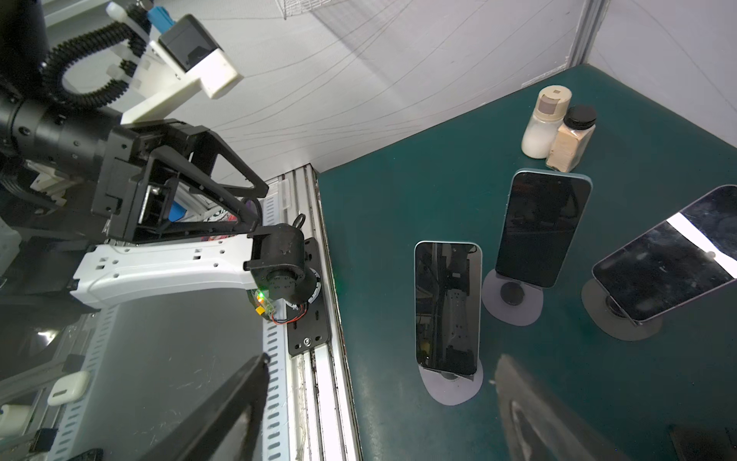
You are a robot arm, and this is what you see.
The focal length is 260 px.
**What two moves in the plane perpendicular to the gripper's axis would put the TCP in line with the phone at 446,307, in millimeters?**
right by 74 mm; down by 121 mm

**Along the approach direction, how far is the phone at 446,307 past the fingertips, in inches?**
6.1 in

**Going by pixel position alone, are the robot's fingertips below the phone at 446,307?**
yes

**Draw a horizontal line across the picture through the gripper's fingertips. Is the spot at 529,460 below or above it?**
below

